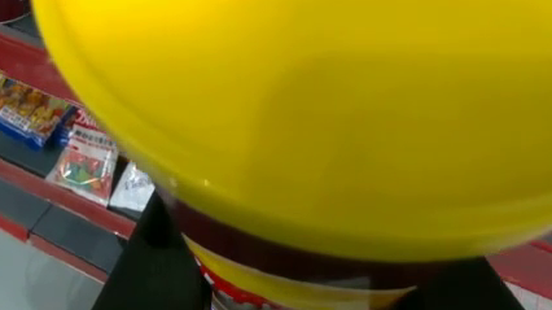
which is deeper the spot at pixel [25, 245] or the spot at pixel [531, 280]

The spot at pixel [25, 245]

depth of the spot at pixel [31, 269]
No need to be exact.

~117 centimeters

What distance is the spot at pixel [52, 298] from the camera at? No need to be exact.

~114 centimeters

